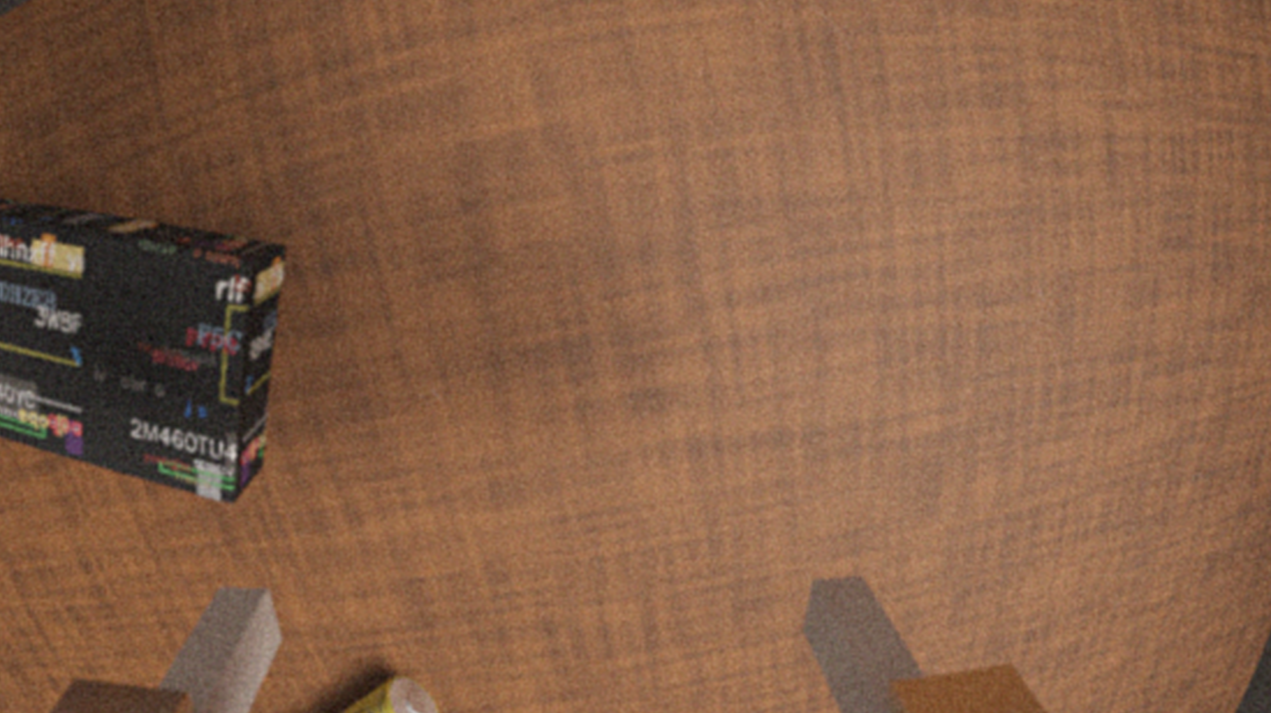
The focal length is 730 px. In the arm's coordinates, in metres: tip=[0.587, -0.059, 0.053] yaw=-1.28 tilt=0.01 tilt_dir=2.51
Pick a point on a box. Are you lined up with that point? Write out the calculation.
Box: pixel (84, 334)
Going straight down, the gripper lands at: (544, 434)
Error right in the image ~ -0.107 m
Error up in the image ~ 0.036 m
Image right, in the arm's axes = (cos(yaw), sin(yaw)) = (cos(-1.28), sin(-1.28)) = (0.287, -0.958)
Image up, in the arm's axes = (-sin(yaw), cos(yaw)) = (0.958, 0.287)
Move = error right * image right + error up * image up = -0.107 * (0.287, -0.958) + 0.036 * (0.958, 0.287) = (0.004, 0.113) m
New position = tip + move = (0.587, -0.059) + (0.004, 0.113) = (0.591, 0.054) m
Length of the move = sqrt(0.004**2 + 0.113**2) = 0.113 m
Lined up (within 0.02 m)? 0.113 >= 0.02, so no
